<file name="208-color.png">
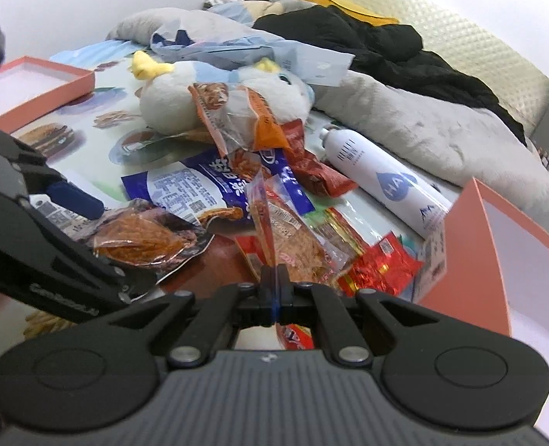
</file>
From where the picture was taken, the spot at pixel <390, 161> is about 0.342 meters away.
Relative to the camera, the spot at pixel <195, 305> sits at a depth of 0.088 meters.
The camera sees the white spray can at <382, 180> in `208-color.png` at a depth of 0.338 meters.
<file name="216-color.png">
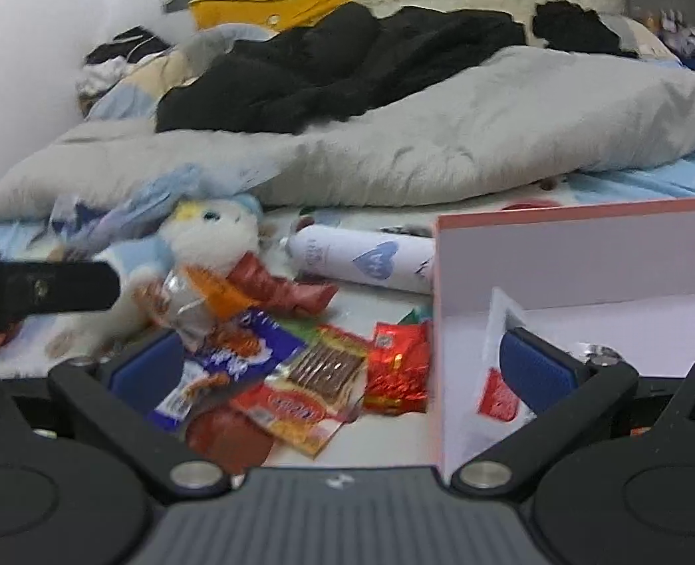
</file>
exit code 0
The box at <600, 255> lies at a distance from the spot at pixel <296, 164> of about 0.420 meters.
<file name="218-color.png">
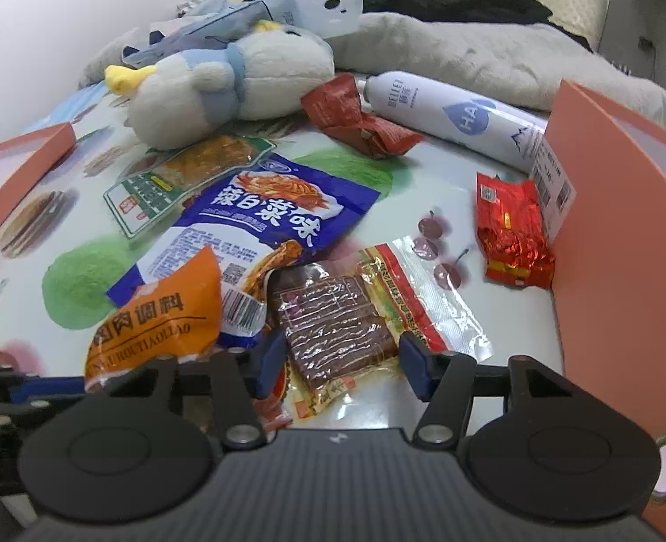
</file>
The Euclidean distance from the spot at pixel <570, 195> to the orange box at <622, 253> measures 0.078 meters.
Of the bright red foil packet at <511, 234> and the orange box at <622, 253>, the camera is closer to the orange box.
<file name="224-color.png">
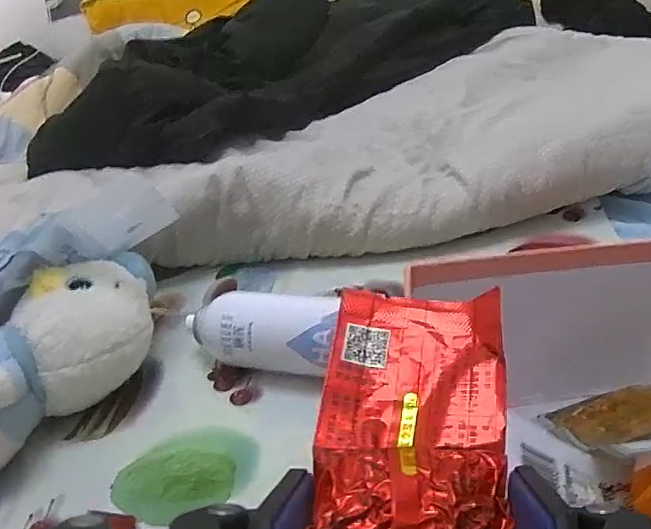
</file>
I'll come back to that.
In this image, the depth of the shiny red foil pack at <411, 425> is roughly 0.148 meters.
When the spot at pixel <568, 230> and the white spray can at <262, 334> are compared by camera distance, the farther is the spot at pixel <568, 230>.
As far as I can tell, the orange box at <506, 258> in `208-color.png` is 0.264 meters from the camera.
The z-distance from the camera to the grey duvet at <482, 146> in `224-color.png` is 0.607 meters.
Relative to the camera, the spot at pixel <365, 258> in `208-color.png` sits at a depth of 0.271 meters.
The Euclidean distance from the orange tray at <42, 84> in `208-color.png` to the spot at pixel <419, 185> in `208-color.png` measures 0.651 meters.
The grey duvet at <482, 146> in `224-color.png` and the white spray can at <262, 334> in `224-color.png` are 0.303 meters apart.
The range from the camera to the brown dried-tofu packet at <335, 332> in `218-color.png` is 0.166 meters.
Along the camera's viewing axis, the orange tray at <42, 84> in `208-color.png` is 0.356 meters out.
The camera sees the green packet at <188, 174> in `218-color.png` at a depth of 0.255 meters.
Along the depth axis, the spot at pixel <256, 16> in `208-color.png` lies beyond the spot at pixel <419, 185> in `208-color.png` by 0.717 meters.
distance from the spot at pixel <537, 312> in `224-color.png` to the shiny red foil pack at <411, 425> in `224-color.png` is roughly 0.241 meters
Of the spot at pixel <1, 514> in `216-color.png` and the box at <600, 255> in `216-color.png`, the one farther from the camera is the box at <600, 255> in `216-color.png`.
